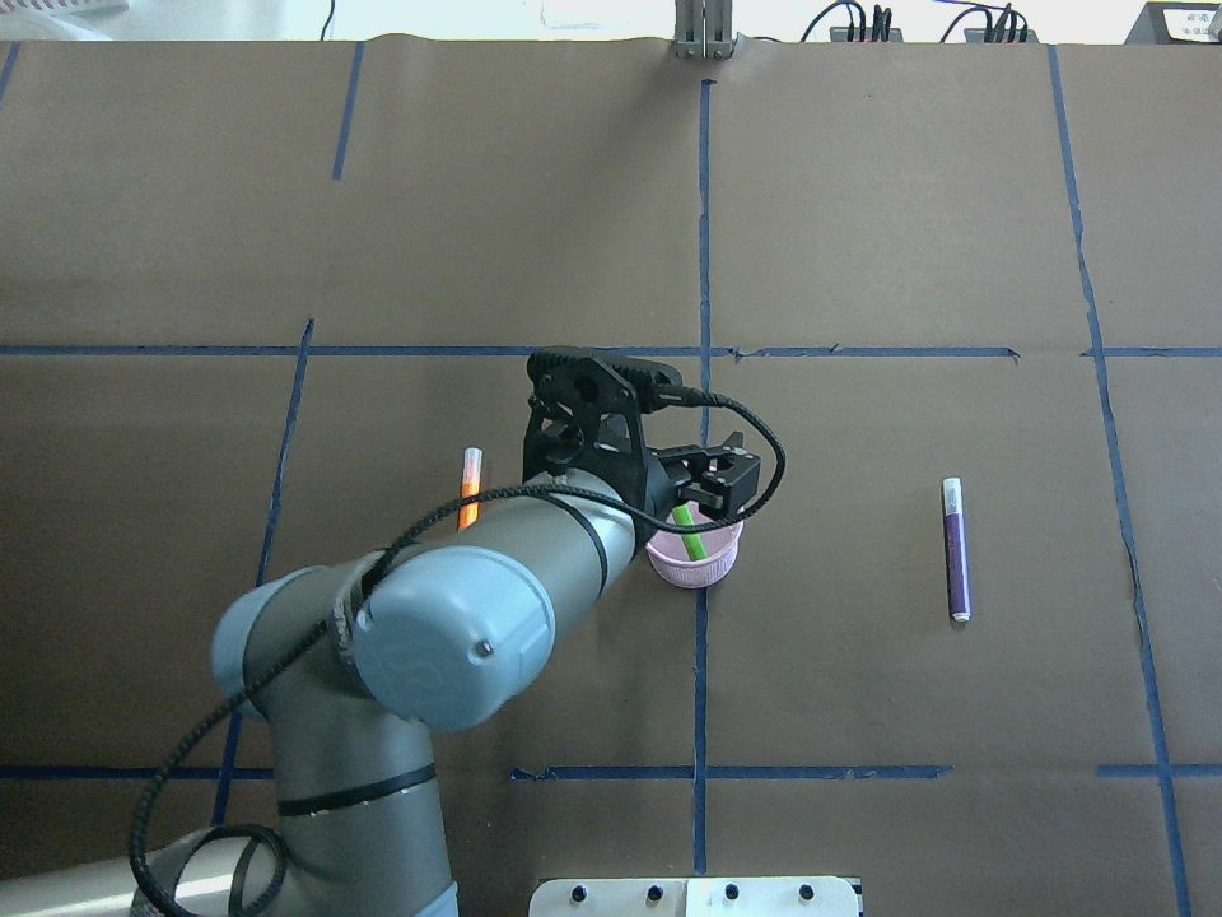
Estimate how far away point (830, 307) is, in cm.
91.9
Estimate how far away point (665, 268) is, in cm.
93.0
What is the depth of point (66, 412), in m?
0.864
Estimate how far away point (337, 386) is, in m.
0.881
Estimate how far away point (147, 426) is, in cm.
86.0
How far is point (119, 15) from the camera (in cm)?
118.7
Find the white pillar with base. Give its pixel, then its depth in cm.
(553, 895), 71.0 cm
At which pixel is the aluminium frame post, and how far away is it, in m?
(703, 28), 0.992 m
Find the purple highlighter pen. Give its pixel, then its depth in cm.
(952, 494), 84.2 cm
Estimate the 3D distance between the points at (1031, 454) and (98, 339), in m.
0.933
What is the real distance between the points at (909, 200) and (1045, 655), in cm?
49.5
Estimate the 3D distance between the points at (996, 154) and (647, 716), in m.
0.702
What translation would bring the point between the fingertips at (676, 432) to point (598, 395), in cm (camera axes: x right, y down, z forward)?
-3.3, -1.5, -18.1
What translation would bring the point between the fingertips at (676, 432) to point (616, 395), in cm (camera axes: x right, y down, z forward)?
-2.2, -1.5, -18.6
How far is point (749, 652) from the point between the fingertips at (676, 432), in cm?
23.4
